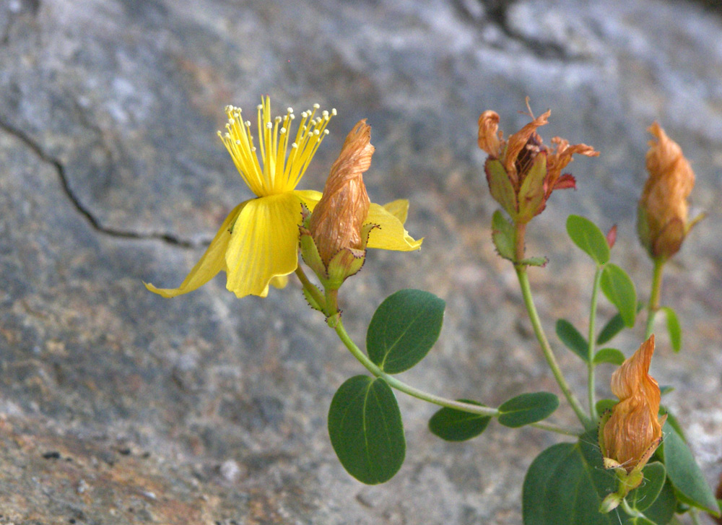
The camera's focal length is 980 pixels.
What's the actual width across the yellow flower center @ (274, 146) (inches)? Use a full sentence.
The real width of the yellow flower center @ (274, 146) is roughly 0.4 inches.

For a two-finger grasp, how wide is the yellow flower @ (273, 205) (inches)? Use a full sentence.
To grasp the yellow flower @ (273, 205), the gripper must open about 1.0 inches.

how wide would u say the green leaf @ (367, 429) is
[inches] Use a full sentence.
The green leaf @ (367, 429) is approximately 0.3 inches in width.

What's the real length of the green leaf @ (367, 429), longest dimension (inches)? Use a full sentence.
The object referred to as the green leaf @ (367, 429) is roughly 0.4 inches long.

